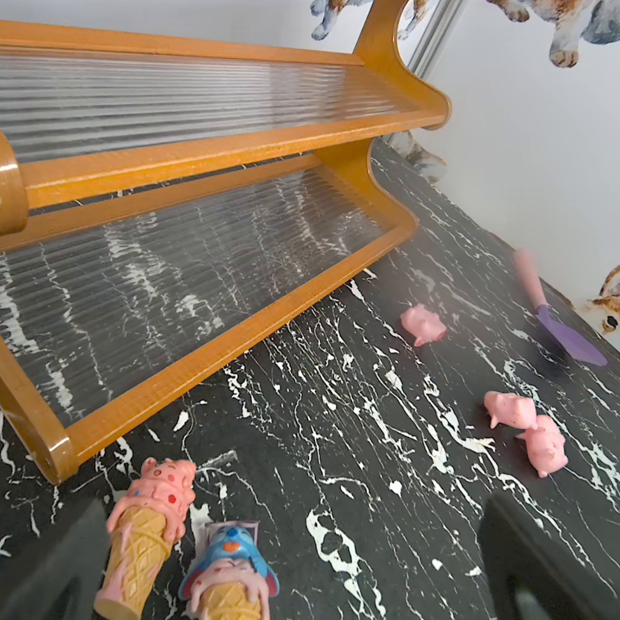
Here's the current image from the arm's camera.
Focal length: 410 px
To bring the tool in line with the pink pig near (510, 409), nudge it right.
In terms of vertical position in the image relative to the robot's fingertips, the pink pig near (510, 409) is further up.
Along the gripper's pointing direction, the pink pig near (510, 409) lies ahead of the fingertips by 23.3 cm.
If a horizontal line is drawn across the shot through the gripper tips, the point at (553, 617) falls below it.
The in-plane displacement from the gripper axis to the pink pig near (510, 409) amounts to 20.2 cm right and 18.1 cm down.
